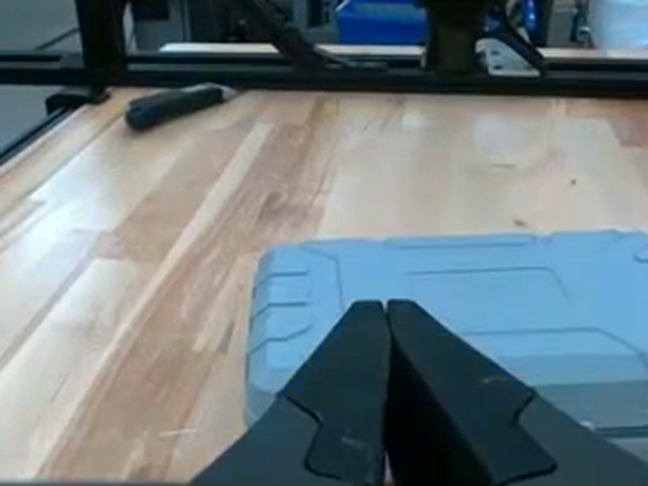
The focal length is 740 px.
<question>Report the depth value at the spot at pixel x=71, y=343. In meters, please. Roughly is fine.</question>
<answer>0.37</answer>
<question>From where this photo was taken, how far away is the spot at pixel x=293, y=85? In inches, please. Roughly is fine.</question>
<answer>29</answer>
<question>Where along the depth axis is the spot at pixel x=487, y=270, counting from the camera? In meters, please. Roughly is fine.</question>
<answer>0.33</answer>
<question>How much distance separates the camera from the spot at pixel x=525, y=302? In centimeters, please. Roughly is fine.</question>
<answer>31</answer>
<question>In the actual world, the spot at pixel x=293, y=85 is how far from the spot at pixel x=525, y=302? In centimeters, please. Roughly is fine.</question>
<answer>48</answer>
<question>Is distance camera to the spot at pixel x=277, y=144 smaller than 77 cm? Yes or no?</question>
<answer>yes</answer>
